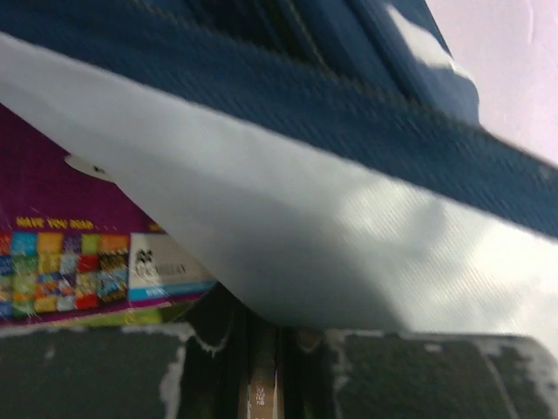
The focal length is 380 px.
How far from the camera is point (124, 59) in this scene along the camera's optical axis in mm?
71

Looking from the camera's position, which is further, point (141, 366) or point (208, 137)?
point (208, 137)

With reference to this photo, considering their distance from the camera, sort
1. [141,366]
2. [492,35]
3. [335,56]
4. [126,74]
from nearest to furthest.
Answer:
[141,366], [126,74], [335,56], [492,35]

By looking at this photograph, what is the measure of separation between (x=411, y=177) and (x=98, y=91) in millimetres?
64

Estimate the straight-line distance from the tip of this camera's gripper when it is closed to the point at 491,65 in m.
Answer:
0.644

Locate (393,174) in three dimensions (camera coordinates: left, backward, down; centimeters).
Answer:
(-2.3, -7.6, -0.7)

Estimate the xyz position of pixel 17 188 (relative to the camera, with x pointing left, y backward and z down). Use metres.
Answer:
(0.077, -0.109, -0.006)

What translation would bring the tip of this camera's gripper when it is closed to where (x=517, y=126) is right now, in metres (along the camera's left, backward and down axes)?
(-0.404, -0.485, -0.158)

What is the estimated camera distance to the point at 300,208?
7.7 centimetres

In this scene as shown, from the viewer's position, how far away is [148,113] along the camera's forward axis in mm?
73

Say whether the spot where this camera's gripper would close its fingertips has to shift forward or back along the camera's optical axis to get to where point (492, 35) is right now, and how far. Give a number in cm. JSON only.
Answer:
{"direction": "forward", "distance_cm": 45.7}

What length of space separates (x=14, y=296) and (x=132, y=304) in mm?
38

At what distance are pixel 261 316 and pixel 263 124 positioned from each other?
0.047m

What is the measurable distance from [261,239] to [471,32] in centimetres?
69.0

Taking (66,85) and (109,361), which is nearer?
(109,361)

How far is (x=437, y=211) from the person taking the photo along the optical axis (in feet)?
0.258

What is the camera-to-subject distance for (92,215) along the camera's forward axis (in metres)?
0.125

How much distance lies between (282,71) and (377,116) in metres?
0.020

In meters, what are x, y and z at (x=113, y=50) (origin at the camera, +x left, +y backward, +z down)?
(0.032, -0.071, -0.030)

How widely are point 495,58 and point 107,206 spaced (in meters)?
0.681

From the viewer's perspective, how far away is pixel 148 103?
0.072m

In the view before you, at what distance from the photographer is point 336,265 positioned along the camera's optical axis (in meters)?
0.081

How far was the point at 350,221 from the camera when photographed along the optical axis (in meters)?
0.077

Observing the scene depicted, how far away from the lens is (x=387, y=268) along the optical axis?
0.080m

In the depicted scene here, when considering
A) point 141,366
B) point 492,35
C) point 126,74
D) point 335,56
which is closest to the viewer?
point 141,366

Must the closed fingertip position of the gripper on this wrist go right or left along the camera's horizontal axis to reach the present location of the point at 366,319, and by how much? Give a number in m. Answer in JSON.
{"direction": "right", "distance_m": 0.026}

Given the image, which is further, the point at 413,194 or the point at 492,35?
the point at 492,35
